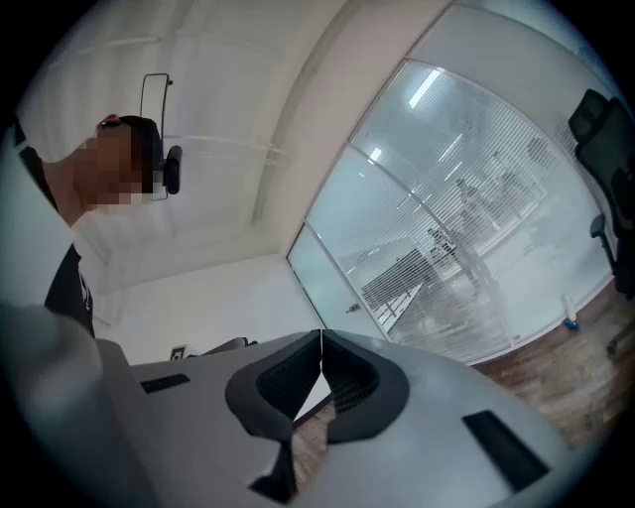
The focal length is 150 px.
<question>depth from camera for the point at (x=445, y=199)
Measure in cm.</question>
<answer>About 78.0 centimetres.</answer>
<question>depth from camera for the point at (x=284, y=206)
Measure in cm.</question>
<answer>About 218.5 centimetres.</answer>
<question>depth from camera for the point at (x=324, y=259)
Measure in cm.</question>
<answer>About 178.8 centimetres.</answer>
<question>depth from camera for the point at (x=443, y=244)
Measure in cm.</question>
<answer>About 85.7 centimetres.</answer>
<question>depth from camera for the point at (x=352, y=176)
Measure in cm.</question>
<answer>About 127.1 centimetres.</answer>
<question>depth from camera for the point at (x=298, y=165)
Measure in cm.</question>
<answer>About 176.6 centimetres.</answer>
